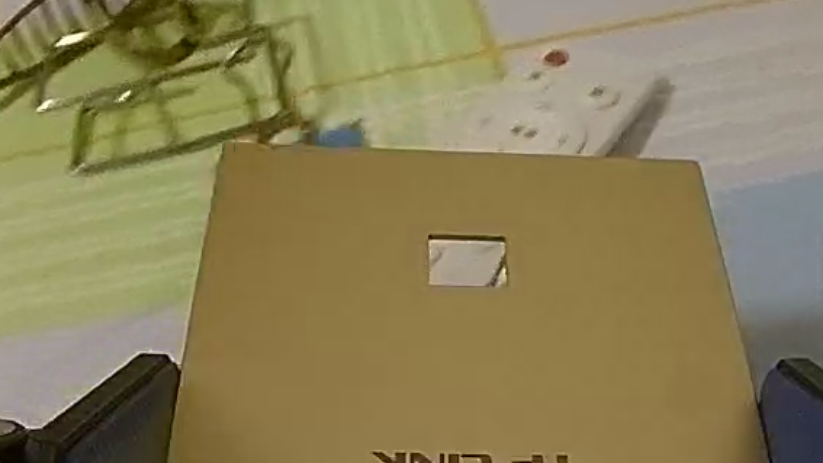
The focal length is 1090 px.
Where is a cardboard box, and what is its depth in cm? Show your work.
Position in the image: (401, 455)
Endpoints: (182, 388), (755, 411)
Size in pixels = √((755 − 182)² + (411 − 388)²) = 573 px
Real size ≈ 7.4 cm
Depth = focal length × real size / size in pixels = 1090 × 7.4 / 573 = 14.1 cm
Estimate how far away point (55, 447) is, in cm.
9.9
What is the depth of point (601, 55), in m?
0.316
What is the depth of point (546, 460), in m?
0.129
